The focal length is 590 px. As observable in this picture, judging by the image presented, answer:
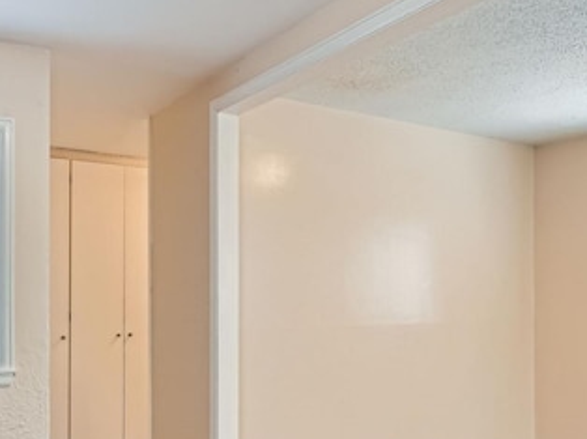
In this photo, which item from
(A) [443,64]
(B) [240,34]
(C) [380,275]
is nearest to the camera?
(B) [240,34]

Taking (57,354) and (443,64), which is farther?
(57,354)

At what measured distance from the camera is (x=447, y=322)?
408 centimetres

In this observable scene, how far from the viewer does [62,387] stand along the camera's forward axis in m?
4.10

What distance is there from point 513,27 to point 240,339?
6.01 feet

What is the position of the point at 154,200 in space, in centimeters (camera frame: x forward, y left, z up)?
(355, 86, 11)

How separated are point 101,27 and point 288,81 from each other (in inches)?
30.8

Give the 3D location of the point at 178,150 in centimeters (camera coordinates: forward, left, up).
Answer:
(333, 66, 39)

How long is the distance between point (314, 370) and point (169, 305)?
3.03ft

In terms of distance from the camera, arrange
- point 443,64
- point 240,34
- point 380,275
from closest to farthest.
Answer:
point 240,34
point 443,64
point 380,275

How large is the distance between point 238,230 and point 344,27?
1.18m

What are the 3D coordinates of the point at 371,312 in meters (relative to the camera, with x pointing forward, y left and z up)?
(3.66, -0.45, -0.58)

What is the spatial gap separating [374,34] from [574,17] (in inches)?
35.2

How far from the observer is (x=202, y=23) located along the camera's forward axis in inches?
93.7

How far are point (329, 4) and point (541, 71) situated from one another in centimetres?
134

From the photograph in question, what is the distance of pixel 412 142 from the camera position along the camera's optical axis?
400 cm

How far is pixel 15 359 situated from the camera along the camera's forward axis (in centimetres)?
228

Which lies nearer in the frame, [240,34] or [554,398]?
[240,34]

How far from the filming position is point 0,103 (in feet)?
7.74

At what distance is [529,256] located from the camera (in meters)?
4.69

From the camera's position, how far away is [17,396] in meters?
2.27

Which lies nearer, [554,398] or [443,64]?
[443,64]

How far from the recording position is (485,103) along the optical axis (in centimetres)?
361
